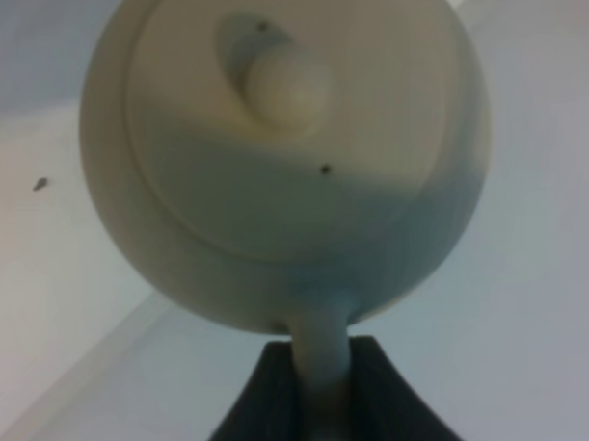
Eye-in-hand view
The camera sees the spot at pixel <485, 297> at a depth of 468 mm.
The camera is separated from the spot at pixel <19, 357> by 394 mm.
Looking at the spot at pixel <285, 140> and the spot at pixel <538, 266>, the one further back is the spot at pixel <538, 266>.
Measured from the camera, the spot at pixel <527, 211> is 459 mm away.
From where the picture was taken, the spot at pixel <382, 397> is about 91 mm away.
